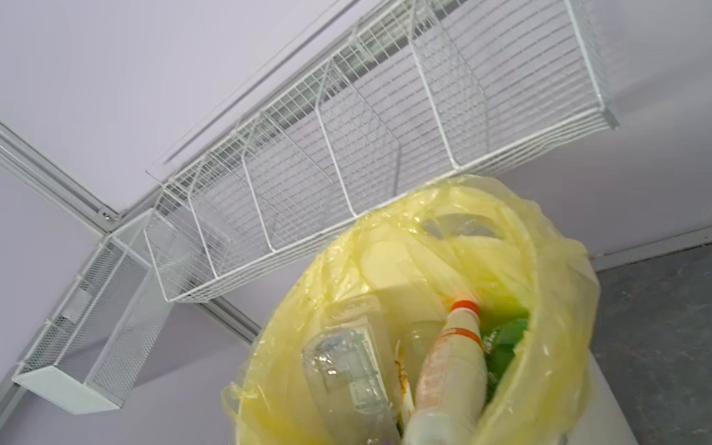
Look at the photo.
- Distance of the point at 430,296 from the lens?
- 473 millimeters
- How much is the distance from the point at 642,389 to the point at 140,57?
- 664 millimeters
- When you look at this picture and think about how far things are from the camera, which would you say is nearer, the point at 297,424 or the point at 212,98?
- the point at 297,424
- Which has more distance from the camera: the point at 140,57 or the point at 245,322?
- the point at 245,322
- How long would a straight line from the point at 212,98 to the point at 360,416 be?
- 409 millimeters
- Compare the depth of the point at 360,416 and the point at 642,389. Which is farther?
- the point at 642,389
